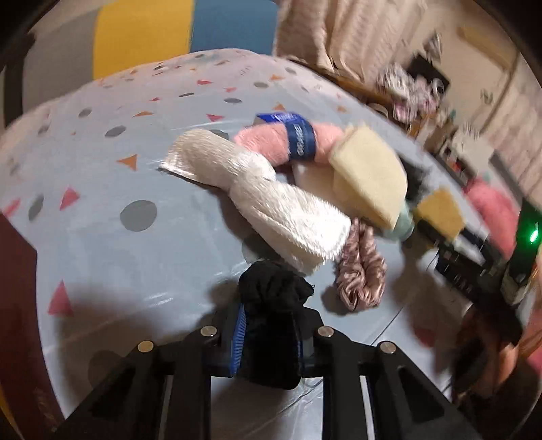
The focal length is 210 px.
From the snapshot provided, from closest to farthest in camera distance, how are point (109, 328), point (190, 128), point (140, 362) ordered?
1. point (140, 362)
2. point (109, 328)
3. point (190, 128)

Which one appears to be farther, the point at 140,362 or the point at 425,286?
the point at 425,286

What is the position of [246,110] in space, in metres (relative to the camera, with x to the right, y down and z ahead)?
(-0.031, -0.199, 0.285)

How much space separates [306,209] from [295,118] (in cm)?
18.1

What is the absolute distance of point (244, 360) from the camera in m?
0.094

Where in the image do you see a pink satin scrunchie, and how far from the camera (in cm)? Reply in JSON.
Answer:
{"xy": [358, 270], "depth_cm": 14.3}

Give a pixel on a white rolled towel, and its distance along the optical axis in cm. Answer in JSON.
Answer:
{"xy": [271, 200], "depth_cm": 13.5}

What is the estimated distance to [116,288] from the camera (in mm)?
104

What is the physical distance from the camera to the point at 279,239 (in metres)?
0.136

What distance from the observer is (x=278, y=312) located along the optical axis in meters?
0.096

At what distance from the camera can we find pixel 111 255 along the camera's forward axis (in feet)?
0.378

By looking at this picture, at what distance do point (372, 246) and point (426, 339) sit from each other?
10.7cm

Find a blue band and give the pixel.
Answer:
(290, 139)

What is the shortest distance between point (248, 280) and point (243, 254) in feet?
0.130

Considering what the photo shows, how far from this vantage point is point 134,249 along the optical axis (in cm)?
12.3

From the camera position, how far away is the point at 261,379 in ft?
0.299

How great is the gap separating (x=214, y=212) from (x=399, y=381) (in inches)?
6.17

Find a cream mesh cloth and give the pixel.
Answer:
(370, 173)

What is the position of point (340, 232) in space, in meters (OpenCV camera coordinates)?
(0.050, -0.002, 0.133)

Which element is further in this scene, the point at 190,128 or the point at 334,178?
the point at 190,128

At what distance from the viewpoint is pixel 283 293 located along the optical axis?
100 millimetres
